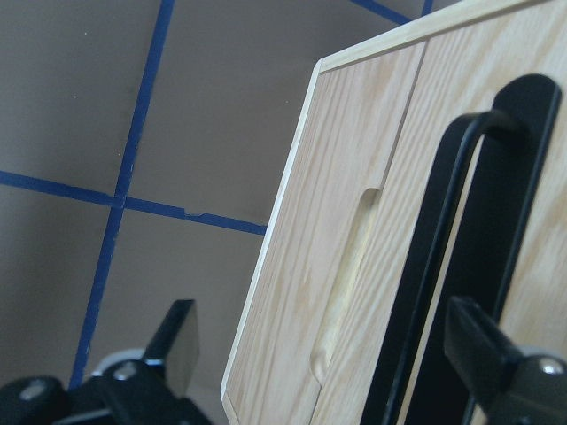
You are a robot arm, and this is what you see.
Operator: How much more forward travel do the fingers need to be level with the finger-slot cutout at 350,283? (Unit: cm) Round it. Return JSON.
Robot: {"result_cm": 10}
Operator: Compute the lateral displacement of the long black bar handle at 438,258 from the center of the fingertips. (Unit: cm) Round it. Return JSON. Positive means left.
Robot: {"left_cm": -4}
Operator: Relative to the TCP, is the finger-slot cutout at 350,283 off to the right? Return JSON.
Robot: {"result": true}
